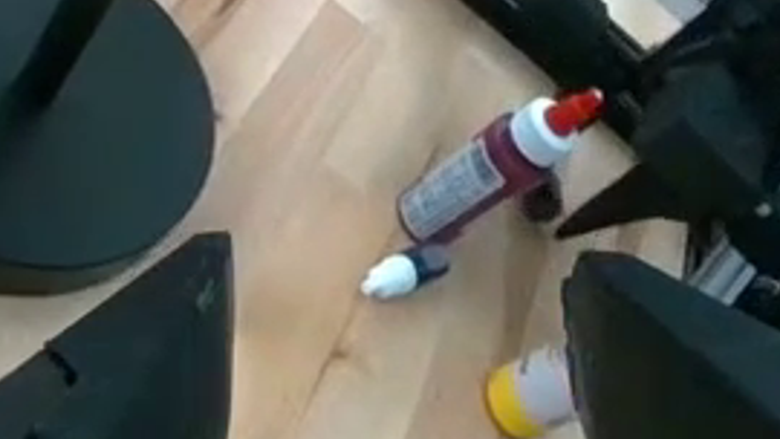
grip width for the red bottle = 3 centimeters
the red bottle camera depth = 41 centimeters
